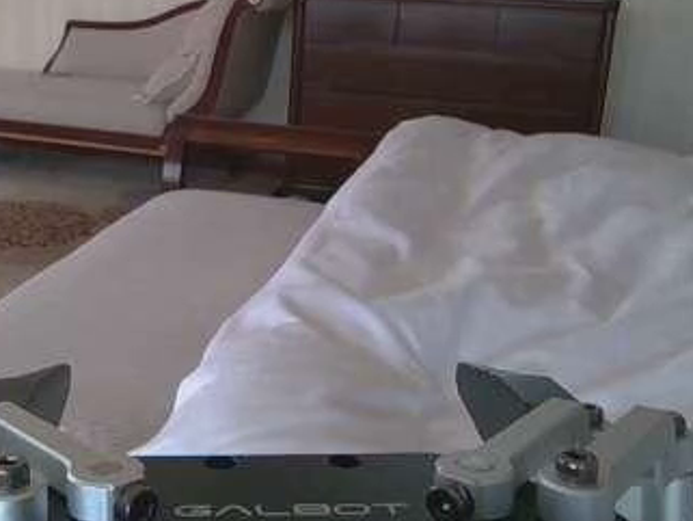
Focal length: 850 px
1. In this photo, does the point at (160, 132) lie less than 5.6 ft from the point the shot was taken from? Write 1 for yes and 0 for no.
0
2. The point at (320, 148) is how far from the camera? No need to be exact.
6 ft
3. Distance of the point at (288, 119) from the lens? No need to be exact.
11 ft
4. How far is the point at (169, 238) from where the picture was taken? No need to be exact.
5 ft
